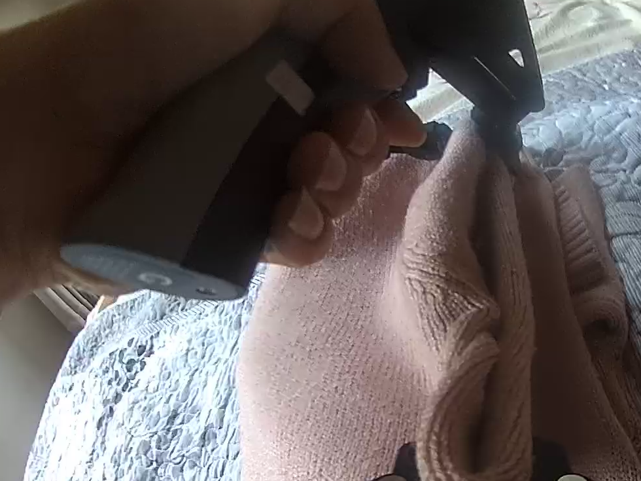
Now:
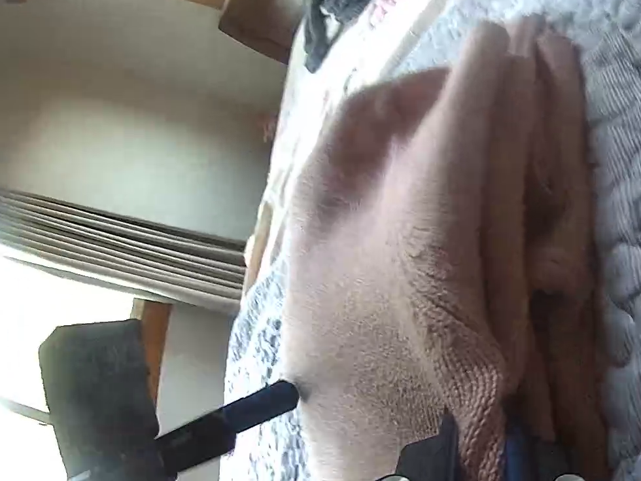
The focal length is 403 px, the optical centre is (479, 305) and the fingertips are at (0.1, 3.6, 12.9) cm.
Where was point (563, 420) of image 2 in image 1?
[624, 416]
